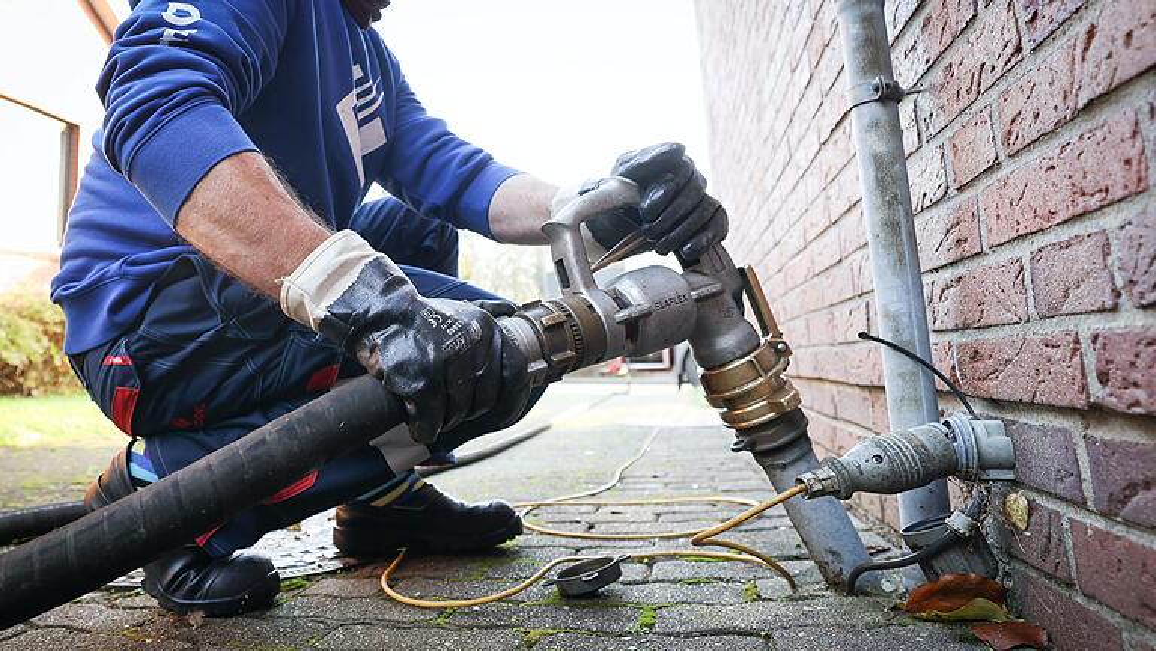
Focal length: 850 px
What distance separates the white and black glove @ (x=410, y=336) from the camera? Around 78.2 cm.
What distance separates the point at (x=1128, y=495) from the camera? Around 67.5 cm.
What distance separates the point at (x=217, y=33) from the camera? Around 91.6 cm.
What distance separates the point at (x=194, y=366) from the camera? Around 112.8 cm.
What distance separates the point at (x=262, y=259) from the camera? Around 83.3 cm.
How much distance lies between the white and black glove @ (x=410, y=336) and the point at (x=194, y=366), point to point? Around 49.6 cm.
